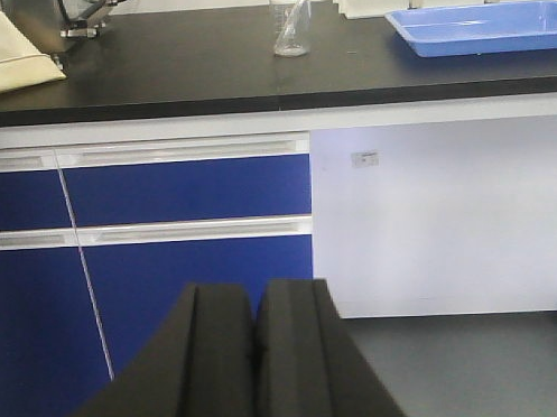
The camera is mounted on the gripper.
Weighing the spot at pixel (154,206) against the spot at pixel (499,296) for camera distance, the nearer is the spot at pixel (154,206).
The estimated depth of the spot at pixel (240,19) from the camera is 1236 mm.
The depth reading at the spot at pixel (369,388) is 82 mm.
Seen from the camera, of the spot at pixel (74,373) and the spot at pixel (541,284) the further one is the spot at pixel (541,284).
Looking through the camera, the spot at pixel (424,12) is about 1031 mm away.
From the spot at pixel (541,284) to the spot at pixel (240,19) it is 955 mm.
